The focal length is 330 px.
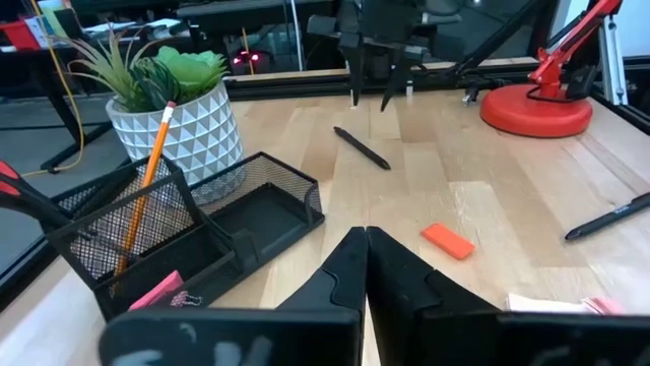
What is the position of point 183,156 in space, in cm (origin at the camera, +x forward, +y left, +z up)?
(36.1, 16.0, 3.4)

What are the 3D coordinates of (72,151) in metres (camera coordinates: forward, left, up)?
(2.470, 1.941, 0.263)

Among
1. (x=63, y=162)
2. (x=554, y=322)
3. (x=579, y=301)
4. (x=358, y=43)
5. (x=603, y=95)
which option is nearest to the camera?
(x=554, y=322)

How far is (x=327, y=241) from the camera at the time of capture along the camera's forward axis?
33.4 centimetres

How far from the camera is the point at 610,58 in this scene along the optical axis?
523 mm

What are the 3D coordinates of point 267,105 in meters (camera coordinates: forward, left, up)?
(0.651, 0.120, 0.161)

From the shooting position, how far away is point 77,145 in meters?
2.514

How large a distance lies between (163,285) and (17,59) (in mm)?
2406

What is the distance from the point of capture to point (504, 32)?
22.28 inches

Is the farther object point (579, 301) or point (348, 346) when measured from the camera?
point (579, 301)

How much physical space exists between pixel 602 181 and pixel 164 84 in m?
0.489

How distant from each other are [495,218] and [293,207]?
0.216 metres

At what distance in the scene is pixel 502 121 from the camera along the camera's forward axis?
477 mm

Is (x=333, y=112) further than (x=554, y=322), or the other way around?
(x=333, y=112)

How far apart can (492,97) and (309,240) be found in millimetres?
387

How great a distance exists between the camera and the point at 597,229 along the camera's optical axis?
0.308m

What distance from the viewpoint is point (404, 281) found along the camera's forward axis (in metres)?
0.069

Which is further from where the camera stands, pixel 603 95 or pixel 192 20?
pixel 192 20

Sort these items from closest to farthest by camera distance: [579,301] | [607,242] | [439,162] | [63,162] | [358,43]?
[579,301] < [607,242] < [358,43] < [439,162] < [63,162]

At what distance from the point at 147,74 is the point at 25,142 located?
10.795 feet

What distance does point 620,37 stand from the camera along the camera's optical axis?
52.6 centimetres

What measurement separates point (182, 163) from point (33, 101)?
450.8cm

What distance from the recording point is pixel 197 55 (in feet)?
1.274
